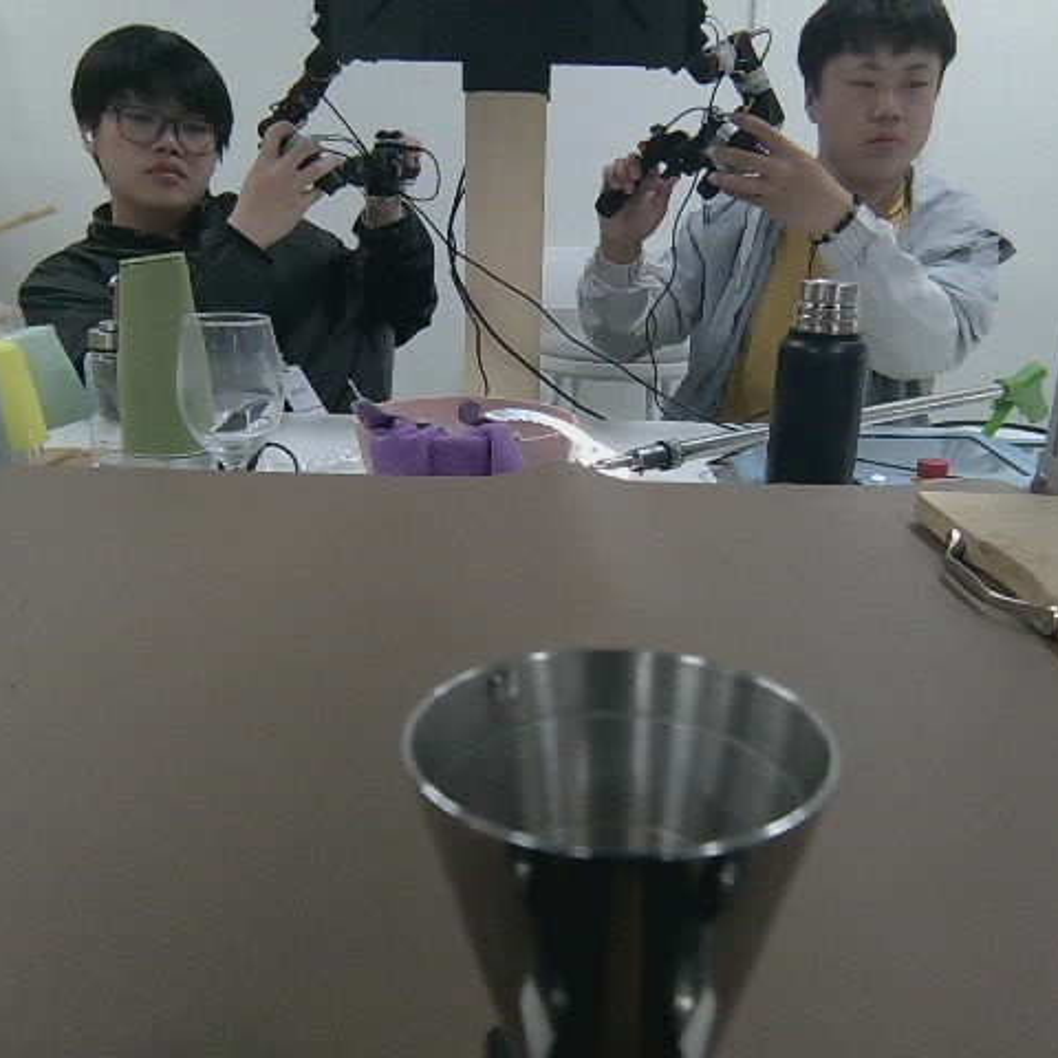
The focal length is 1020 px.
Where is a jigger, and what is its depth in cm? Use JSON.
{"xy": [627, 799], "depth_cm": 20.5}
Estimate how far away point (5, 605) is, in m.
0.463
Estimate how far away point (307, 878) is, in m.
0.284
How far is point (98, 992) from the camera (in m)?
0.242
